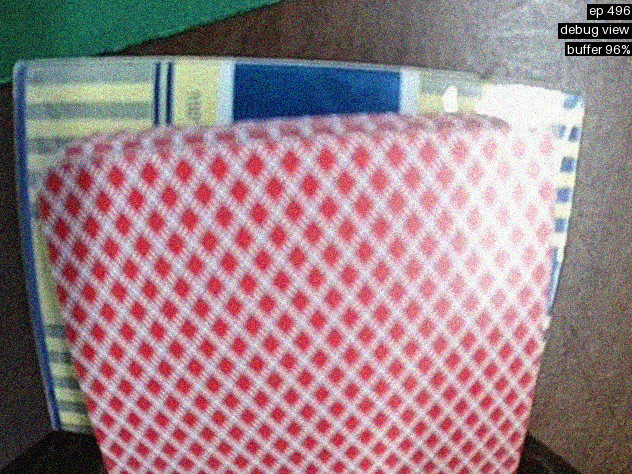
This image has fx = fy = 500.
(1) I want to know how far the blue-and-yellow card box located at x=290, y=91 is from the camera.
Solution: Roughly 67 millimetres.
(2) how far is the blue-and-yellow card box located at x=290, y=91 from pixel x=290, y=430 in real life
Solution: Roughly 47 millimetres.
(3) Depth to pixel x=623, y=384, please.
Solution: Roughly 115 millimetres.
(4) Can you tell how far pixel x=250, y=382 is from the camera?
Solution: Roughly 61 millimetres.
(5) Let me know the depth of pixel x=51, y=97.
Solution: Roughly 63 millimetres.
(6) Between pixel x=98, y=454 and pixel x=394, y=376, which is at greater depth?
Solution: Pixel x=98, y=454.
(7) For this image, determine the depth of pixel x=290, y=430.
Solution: Roughly 64 millimetres.
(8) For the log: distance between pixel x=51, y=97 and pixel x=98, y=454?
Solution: Roughly 66 millimetres.
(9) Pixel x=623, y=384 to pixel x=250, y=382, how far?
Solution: Roughly 109 millimetres.
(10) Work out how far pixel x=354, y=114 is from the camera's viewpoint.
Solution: Roughly 68 millimetres.
